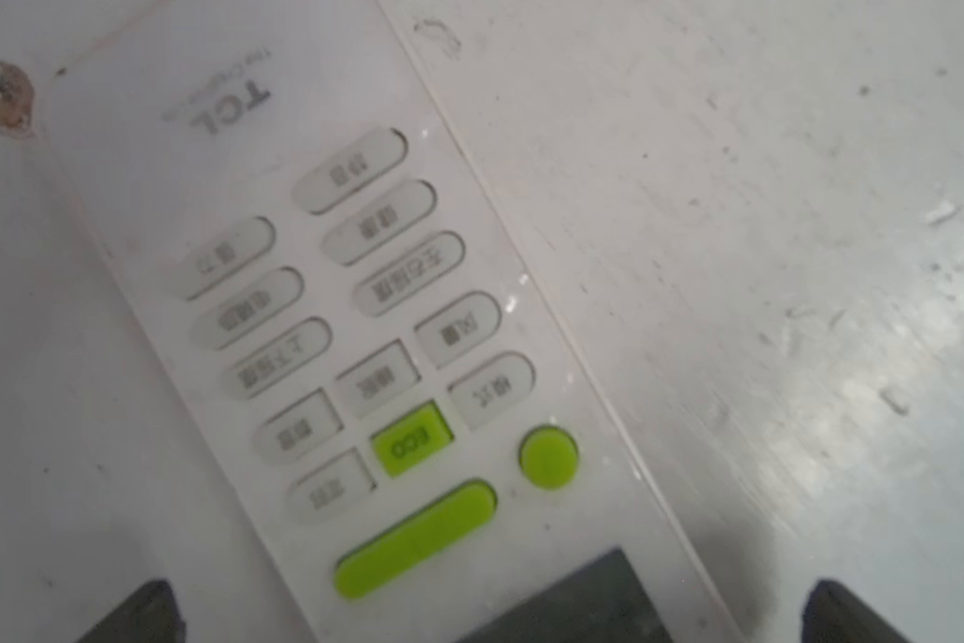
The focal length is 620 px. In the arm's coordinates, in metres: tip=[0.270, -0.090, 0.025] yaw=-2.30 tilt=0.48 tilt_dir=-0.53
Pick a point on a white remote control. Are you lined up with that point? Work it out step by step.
White remote control: pixel (488, 563)
Spot straight below the gripper: (474, 596)
Gap right in the picture ≈ 0.002 m
Gap up in the picture ≈ 0.005 m
Picture right, in the arm's axes = (cos(yaw), sin(yaw)) = (cos(-2.30), sin(-2.30)) = (-0.666, -0.746)
Picture up, in the arm's axes = (-sin(yaw), cos(yaw)) = (0.746, -0.666)
Move = gap right × picture right + gap up × picture up = 0.002 × (-0.666, -0.746) + 0.005 × (0.746, -0.666) = (0.002, -0.005) m
Goal = tip + move = (0.270, -0.090) + (0.002, -0.005) = (0.272, -0.095) m
Distance to move = √(0.002² + (-0.005)²) = 0.005 m
Lined up (within 0.02 m)? 0.005 < 0.02, so yes
